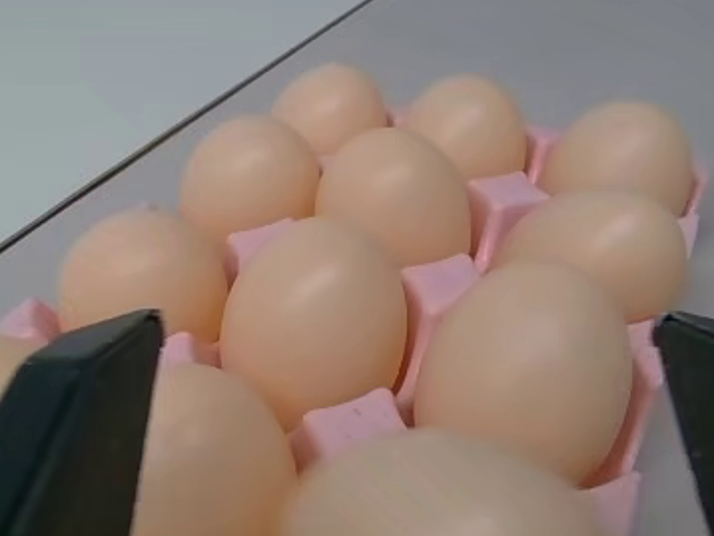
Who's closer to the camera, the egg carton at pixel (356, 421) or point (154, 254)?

The egg carton at pixel (356, 421).

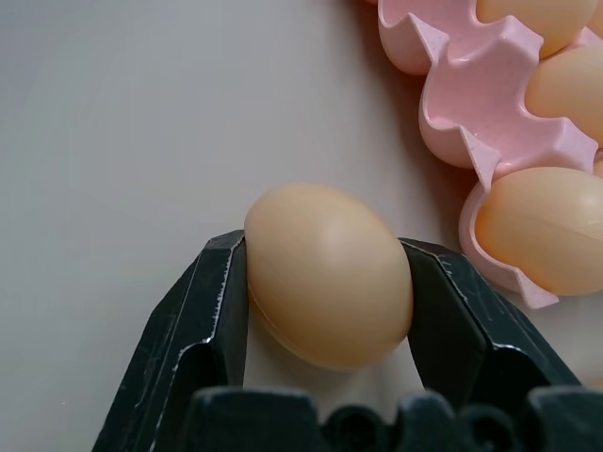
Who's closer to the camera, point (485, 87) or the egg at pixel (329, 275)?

The egg at pixel (329, 275).

